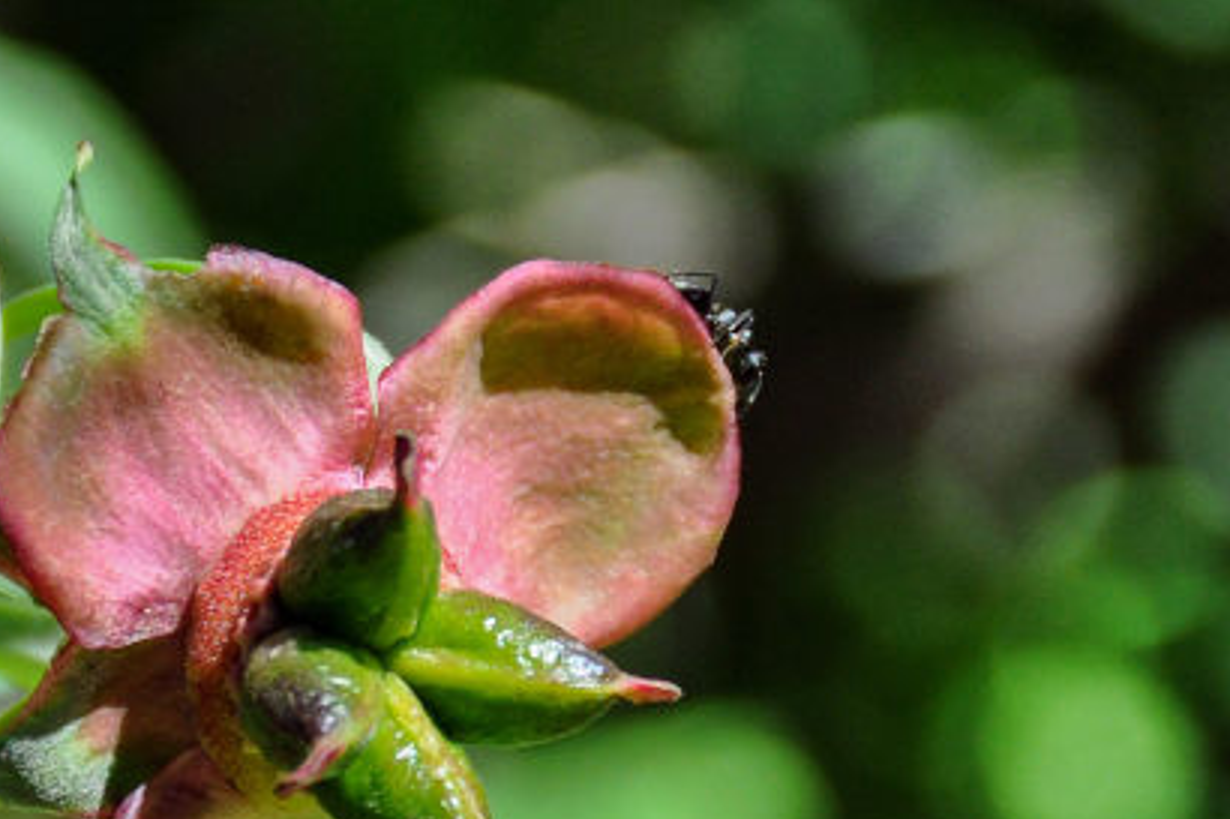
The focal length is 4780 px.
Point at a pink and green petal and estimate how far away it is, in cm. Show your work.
Location: (175, 433)
Opposite edges: (22, 574), (337, 286)
Apparent size = sqrt((337 - 22)^2 + (574 - 286)^2) = 427 px
True size ≈ 2.2 cm
Depth = focal length * true size / apparent size = 4780 * 2.2 / 427 = 24.6 cm
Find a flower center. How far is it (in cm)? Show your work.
Location: (238, 631)
Opposite edges: (220, 775), (265, 508)
Apparent size = sqrt((265 - 220)^2 + (775 - 508)^2) = 271 px
True size ≈ 1.4 cm
Depth = focal length * true size / apparent size = 4780 * 1.4 / 271 = 24.7 cm
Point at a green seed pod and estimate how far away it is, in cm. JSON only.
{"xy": [373, 763], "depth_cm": 23.4}
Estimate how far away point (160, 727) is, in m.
0.245
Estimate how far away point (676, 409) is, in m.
0.253
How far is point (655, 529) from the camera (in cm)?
25.5
